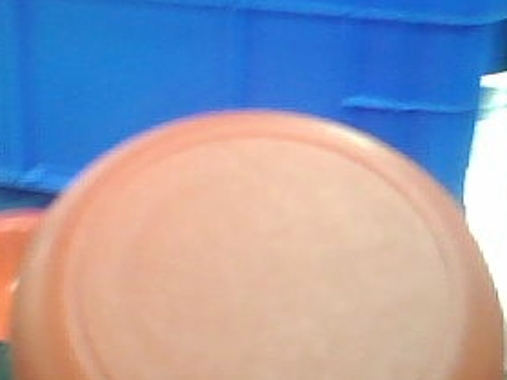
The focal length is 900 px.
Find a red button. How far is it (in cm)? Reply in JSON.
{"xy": [260, 335], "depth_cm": 7.4}
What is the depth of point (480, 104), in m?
0.483
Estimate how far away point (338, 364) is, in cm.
7.3
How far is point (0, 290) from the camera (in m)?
0.445
